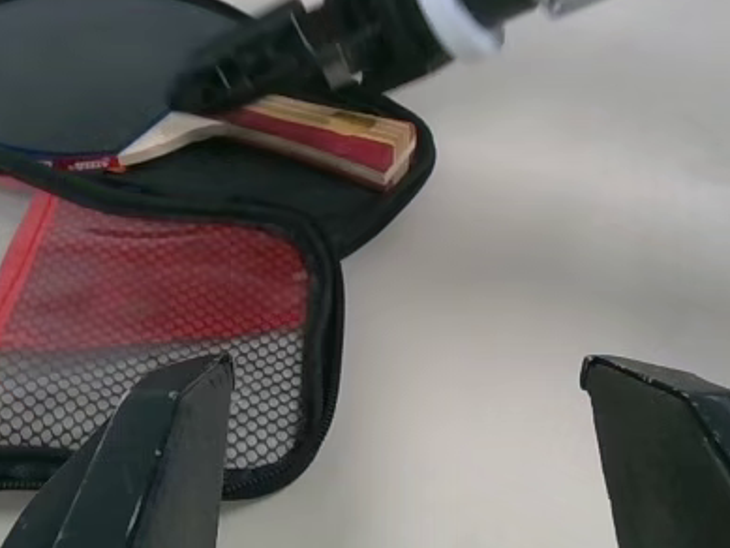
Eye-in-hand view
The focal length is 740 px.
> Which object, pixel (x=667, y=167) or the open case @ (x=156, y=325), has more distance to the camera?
pixel (x=667, y=167)
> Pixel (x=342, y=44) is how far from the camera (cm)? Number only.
26
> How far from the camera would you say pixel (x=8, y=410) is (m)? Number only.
0.21
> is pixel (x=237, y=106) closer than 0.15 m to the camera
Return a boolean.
false
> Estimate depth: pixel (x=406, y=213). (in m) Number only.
0.30
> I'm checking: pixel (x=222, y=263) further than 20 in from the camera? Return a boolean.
false
